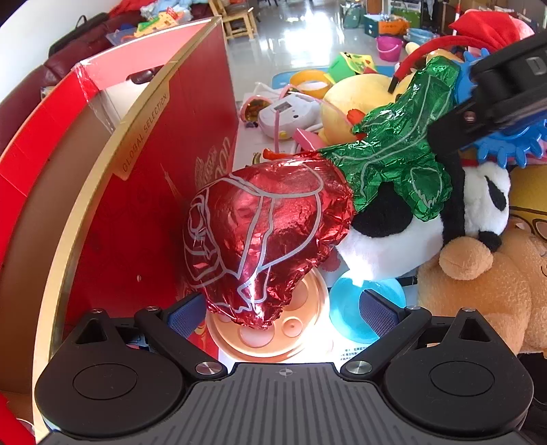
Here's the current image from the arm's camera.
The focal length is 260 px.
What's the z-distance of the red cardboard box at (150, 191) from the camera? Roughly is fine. About 148 millimeters from the camera.
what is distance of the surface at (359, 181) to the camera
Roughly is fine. Somewhere near 157 millimeters.
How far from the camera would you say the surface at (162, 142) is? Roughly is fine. I'd estimate 159 millimeters.
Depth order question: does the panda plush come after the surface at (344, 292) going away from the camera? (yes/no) no
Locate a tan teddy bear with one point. (479, 284)
